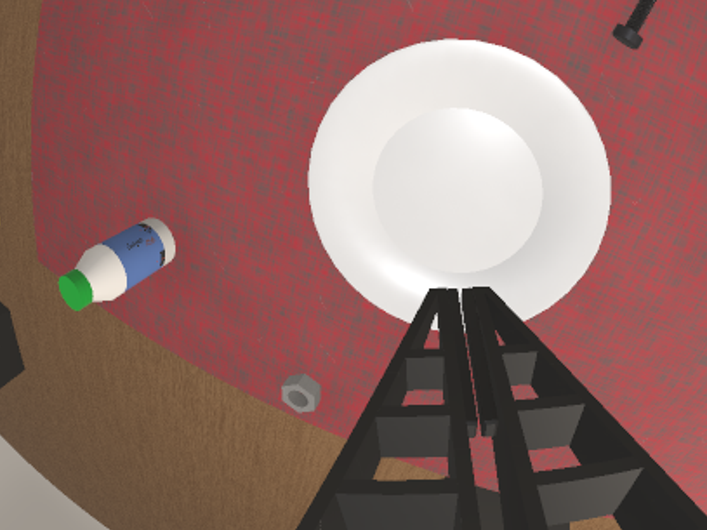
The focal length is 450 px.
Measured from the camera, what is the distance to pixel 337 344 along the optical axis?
384 millimetres

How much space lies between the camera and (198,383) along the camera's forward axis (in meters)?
1.818

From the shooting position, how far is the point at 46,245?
48.9 cm

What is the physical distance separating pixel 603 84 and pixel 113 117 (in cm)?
40.4

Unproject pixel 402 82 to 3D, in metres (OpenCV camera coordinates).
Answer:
(0.029, -0.113, 0.264)

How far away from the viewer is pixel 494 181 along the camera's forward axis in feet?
0.917

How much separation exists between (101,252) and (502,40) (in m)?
0.334

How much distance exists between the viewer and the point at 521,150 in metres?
0.265

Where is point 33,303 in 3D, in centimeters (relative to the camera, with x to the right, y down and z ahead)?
(-180.9, 26.6, 213.8)

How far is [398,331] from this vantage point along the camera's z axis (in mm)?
358

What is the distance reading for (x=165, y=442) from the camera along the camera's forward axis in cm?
217.2

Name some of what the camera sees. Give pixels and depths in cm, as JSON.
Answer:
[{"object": "plate", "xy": [459, 179], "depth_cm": 28.7}, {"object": "nut", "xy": [304, 386], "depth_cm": 40.1}, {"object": "bottle", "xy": [118, 265], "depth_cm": 33.8}, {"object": "bolt", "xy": [645, 4], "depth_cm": 19.2}]

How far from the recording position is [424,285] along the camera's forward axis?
1.058ft
